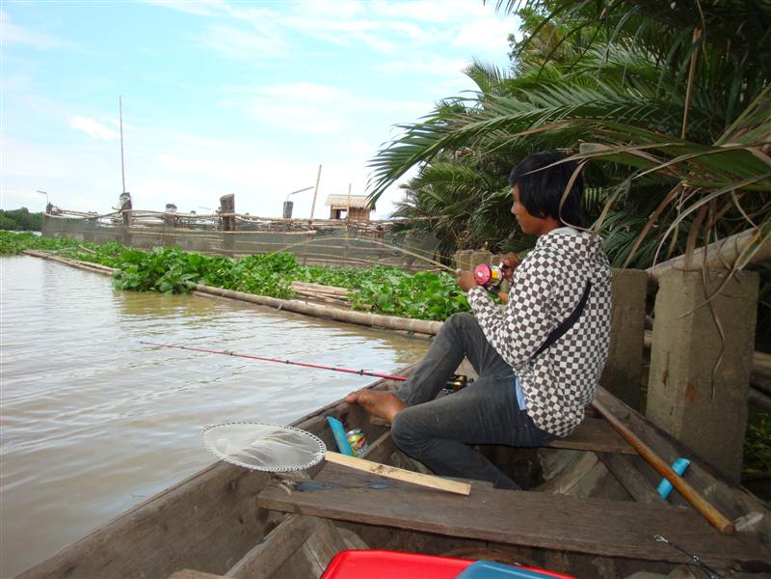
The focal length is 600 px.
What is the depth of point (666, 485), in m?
2.209
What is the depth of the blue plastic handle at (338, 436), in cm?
264.5
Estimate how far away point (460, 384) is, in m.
3.283
